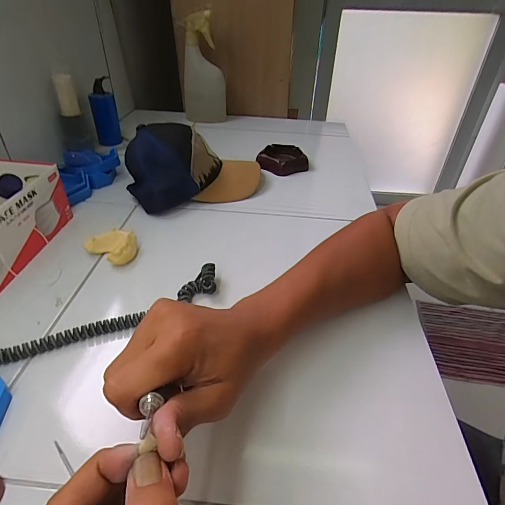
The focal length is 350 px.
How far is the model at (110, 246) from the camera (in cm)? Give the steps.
Opposite edges: (85, 247), (138, 247)
True size ≈ 7.2 cm
Size in the image = 138 - 85 = 53 px
Depth = focal length * true size / size in the image = 350 * 7.2 / 53 = 47.5 cm
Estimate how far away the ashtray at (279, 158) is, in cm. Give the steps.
Opposite edges: (255, 161), (308, 161)
True size ≈ 10.7 cm
Size in the image = 308 - 255 = 53 px
Depth = focal length * true size / size in the image = 350 * 10.7 / 53 = 70.7 cm
